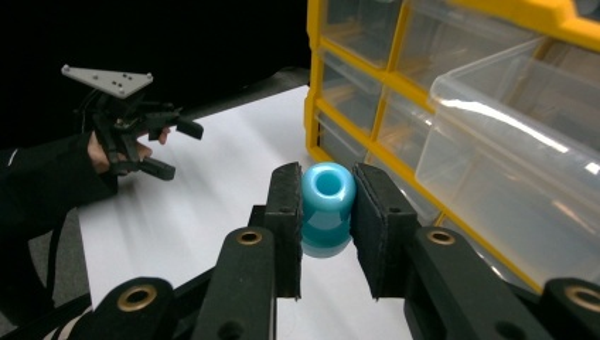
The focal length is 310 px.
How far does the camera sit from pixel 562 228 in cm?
15.1

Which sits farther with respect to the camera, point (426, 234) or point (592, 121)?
point (592, 121)

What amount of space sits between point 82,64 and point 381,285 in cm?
147.6

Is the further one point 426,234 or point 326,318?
point 326,318

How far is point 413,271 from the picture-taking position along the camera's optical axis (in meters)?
0.072

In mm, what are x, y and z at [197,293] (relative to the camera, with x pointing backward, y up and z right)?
(-66, -27, -22)

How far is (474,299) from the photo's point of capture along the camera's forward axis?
5.2 centimetres

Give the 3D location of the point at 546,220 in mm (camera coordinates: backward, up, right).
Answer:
(-156, -26, 127)

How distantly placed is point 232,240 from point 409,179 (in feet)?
1.051

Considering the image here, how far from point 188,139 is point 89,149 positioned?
195 mm

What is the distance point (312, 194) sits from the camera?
9.4cm

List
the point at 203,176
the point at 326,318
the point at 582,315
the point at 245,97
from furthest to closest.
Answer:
the point at 245,97 → the point at 203,176 → the point at 326,318 → the point at 582,315

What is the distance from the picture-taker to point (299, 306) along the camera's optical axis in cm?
36.1

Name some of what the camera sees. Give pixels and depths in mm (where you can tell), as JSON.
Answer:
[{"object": "small blue spool", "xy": [326, 208], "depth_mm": 92}, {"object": "clear bin", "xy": [525, 157]}]

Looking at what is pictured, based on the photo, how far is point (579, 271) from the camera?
154 mm

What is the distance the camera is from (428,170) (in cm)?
20.3

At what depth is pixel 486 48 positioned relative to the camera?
23.3 cm

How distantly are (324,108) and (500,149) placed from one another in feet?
1.059
